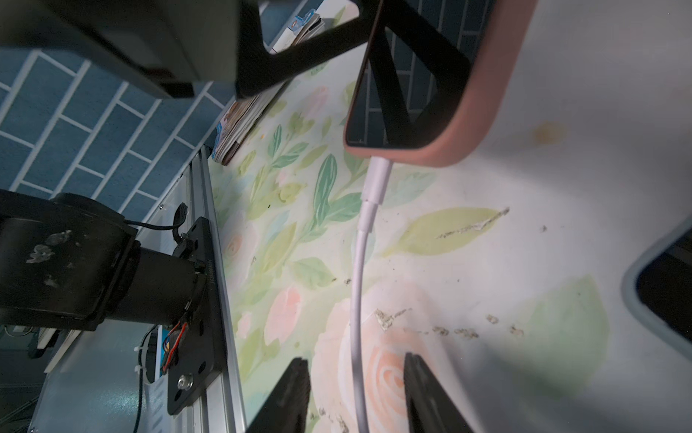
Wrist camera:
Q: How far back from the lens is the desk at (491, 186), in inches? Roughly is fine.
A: 5 inches
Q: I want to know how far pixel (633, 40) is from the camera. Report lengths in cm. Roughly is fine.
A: 12 centimeters
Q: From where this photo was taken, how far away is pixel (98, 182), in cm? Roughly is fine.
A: 44 centimeters
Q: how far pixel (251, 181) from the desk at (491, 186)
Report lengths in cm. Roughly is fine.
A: 26 centimeters
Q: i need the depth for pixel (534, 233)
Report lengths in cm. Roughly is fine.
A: 11 centimeters
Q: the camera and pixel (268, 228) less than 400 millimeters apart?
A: Yes
